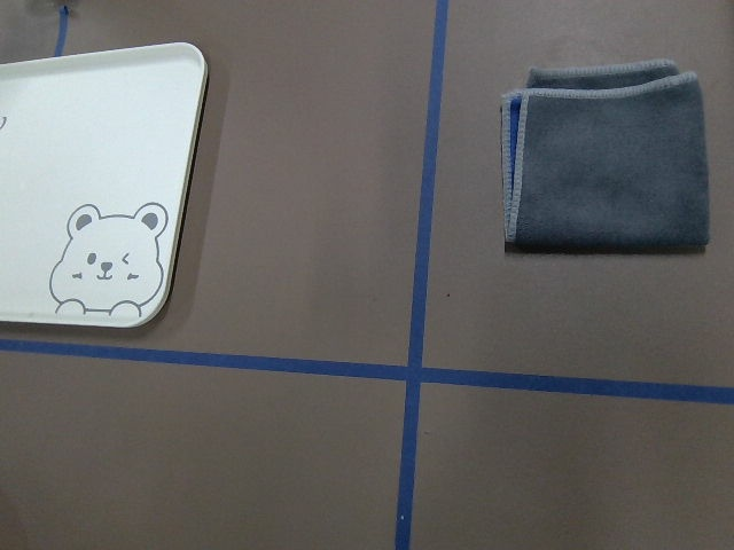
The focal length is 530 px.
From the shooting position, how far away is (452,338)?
369 mm

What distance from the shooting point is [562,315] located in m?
0.354

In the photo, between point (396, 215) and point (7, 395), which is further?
point (7, 395)

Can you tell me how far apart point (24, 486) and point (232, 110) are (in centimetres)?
35.6

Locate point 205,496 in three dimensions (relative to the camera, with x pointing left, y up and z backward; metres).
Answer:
(0.118, -0.162, -0.385)

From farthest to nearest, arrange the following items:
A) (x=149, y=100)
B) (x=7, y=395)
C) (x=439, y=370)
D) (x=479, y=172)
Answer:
1. (x=149, y=100)
2. (x=7, y=395)
3. (x=479, y=172)
4. (x=439, y=370)

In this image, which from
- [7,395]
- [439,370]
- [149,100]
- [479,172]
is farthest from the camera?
[149,100]

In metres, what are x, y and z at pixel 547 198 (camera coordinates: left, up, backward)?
(-0.123, 0.051, -0.364)

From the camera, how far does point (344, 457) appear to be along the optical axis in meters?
0.366

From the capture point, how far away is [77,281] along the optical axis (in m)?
0.461

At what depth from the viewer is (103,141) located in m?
0.496

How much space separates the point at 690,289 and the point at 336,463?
26.0cm

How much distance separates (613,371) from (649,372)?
0.070ft

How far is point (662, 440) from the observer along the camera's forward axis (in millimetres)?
321

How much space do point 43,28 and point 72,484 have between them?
0.466 meters

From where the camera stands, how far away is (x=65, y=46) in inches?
21.41

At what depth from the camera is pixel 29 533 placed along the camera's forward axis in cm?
41.4

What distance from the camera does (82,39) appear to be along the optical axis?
540 millimetres

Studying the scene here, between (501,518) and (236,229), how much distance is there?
0.948 ft

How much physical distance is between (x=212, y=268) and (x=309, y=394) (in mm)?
133

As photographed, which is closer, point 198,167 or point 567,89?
point 567,89

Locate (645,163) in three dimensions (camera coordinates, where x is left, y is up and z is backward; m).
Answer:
(-0.186, 0.074, -0.356)
